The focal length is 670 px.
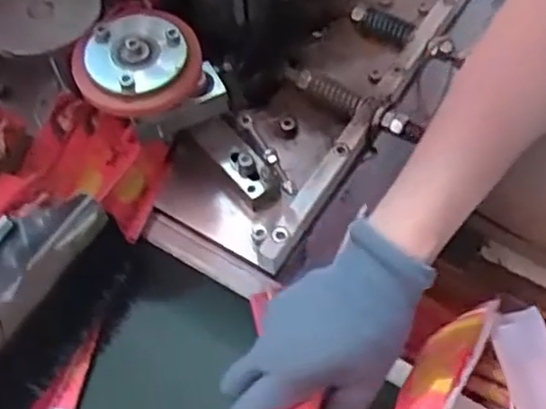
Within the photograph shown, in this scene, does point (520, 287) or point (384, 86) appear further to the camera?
point (520, 287)

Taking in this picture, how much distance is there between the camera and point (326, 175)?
1.676 ft

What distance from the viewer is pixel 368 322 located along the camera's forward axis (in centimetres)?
36.0

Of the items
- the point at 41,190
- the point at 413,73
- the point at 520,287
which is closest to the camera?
the point at 41,190

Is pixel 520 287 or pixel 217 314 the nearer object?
pixel 217 314

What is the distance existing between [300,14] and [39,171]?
26.8 centimetres

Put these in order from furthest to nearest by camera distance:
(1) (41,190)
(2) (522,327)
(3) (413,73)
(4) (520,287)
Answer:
(4) (520,287) > (3) (413,73) > (2) (522,327) > (1) (41,190)

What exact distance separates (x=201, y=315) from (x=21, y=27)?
9.54 inches

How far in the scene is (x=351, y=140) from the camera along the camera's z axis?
52.3 cm

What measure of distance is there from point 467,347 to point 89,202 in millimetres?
276

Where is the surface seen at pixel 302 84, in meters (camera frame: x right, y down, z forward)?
(0.025, -0.102, 0.562)

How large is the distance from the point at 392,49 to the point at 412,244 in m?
0.275

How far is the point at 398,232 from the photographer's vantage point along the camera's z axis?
1.202 feet

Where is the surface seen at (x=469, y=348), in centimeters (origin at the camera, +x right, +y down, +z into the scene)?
(13.2, 9.7, 44.6)

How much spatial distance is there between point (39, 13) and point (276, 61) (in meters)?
0.192

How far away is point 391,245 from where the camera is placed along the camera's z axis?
1.194 ft

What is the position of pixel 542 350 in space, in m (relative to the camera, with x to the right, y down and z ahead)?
(0.208, 0.112, 0.507)

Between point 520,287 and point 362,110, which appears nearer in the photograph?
point 362,110

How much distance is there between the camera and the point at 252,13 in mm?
507

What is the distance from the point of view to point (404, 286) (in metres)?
0.361

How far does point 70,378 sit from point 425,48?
388 millimetres

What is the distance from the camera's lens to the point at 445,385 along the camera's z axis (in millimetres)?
394

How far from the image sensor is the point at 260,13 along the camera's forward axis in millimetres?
510
